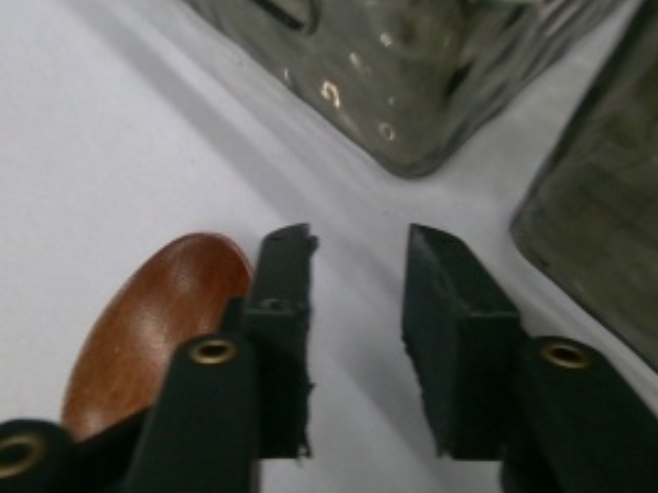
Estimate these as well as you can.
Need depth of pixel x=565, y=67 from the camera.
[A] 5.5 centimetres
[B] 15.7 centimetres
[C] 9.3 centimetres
B
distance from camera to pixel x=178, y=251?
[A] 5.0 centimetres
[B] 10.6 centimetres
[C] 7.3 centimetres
B
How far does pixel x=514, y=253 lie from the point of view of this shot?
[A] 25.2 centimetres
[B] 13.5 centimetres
B
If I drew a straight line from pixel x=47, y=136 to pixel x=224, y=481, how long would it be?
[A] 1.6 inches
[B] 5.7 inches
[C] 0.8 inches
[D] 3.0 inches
B
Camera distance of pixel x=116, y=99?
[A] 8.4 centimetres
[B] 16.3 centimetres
B
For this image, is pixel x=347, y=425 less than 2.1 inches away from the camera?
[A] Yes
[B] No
B
